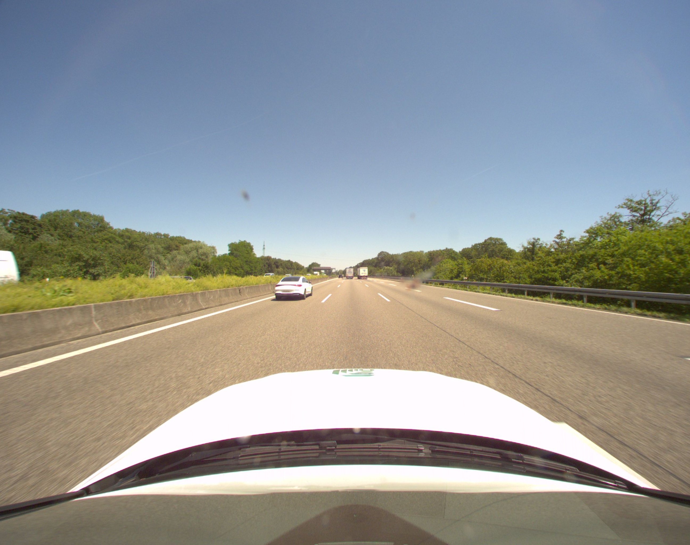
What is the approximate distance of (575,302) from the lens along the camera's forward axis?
39.8 feet

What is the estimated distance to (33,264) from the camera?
10.6m

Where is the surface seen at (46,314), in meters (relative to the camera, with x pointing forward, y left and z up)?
(5.98, 7.03, -0.99)

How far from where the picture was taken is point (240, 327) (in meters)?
7.63

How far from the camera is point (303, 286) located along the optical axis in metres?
15.6

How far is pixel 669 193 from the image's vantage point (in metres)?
33.3

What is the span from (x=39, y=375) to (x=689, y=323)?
14988mm

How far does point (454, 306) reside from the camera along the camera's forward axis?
11708 millimetres

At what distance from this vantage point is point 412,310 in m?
10.5

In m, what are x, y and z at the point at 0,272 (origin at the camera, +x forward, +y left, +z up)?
(9.60, 13.00, -0.07)

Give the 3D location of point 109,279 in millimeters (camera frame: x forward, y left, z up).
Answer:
(9226, 8600, -301)

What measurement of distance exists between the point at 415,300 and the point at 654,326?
9.05 meters

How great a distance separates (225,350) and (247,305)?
8691 millimetres

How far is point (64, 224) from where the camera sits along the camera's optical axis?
6307cm

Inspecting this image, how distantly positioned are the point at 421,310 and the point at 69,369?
9844 millimetres

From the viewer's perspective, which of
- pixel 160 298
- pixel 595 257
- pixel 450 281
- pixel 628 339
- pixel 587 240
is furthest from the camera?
pixel 450 281

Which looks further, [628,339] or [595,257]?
[595,257]

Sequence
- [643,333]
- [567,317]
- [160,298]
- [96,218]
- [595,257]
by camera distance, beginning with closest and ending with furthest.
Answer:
[643,333] → [567,317] → [160,298] → [595,257] → [96,218]

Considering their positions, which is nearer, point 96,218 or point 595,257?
point 595,257

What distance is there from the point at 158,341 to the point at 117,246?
253 feet

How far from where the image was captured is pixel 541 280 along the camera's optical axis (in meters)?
17.1

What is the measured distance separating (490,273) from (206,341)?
28181 millimetres

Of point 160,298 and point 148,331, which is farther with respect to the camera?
point 160,298
